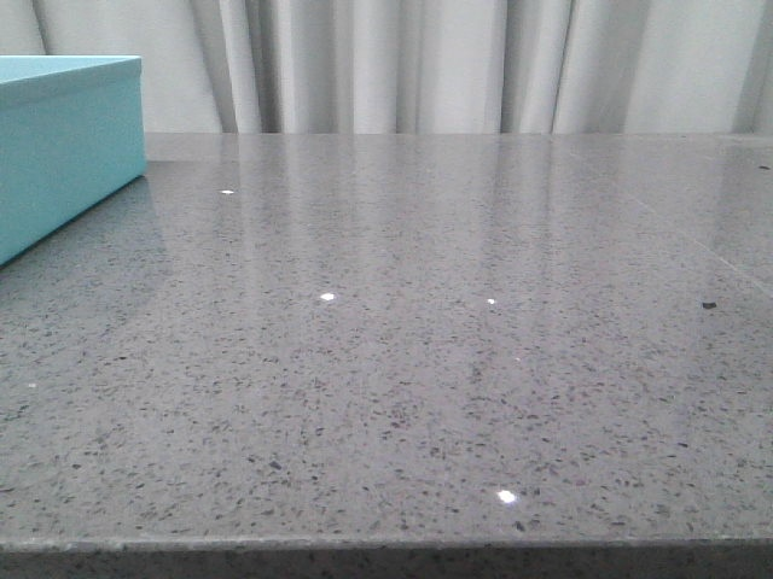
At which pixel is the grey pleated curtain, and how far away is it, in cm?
(213, 66), 78.8 cm
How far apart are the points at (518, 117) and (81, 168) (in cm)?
53.3
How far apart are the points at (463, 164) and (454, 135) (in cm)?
3.8
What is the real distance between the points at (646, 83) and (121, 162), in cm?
65.8
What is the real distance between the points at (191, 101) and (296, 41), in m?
0.15
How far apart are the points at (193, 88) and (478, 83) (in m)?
0.35
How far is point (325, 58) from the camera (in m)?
0.78
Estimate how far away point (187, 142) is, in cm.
75.3
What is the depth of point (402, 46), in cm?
78.6
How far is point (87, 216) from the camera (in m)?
0.44
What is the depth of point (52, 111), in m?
0.38
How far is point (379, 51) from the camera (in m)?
0.71
